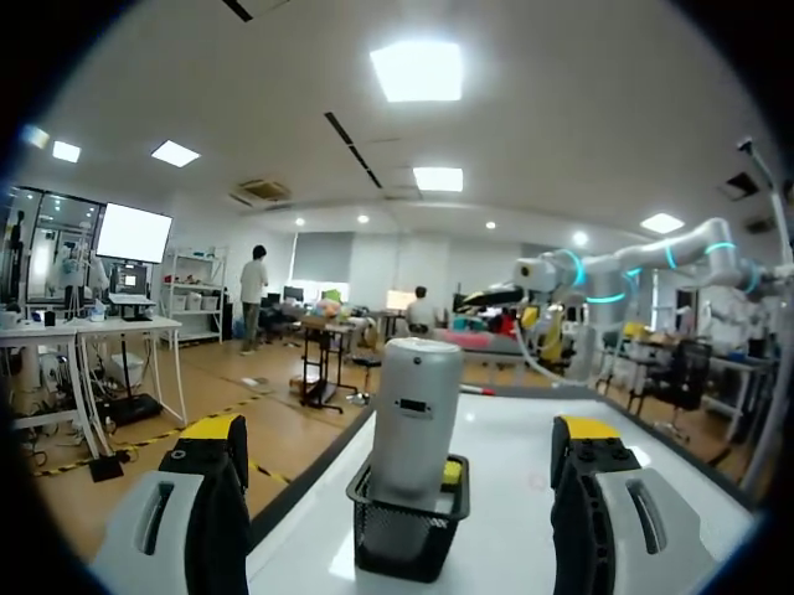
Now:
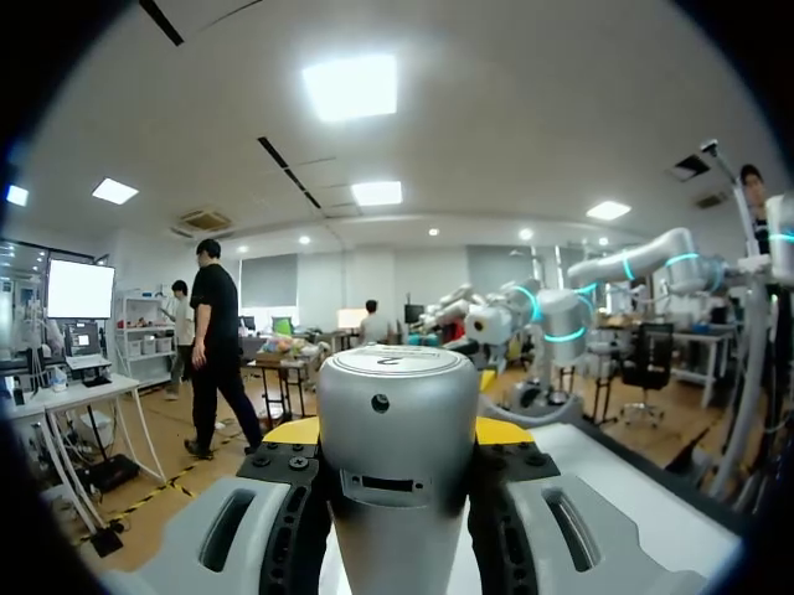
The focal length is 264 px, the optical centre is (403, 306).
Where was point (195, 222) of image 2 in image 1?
[255, 190]
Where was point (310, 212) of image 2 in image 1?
[371, 191]
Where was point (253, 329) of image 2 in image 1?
[301, 300]
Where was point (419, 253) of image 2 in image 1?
[475, 245]
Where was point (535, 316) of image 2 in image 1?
[579, 280]
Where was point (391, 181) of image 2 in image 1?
[453, 168]
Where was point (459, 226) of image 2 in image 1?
[516, 222]
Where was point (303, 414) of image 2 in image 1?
[338, 382]
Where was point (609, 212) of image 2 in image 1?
[663, 225]
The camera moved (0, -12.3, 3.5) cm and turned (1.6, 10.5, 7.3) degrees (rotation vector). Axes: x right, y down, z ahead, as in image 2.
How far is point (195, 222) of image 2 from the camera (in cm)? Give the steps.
Match in image 1: (255, 190)
Lens distortion: too large to triangulate
Estimated depth ≈ 293.0 cm
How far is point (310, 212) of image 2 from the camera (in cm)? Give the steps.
Match in image 1: (371, 191)
Lens distortion: too large to triangulate
Estimated depth ≈ 358.1 cm
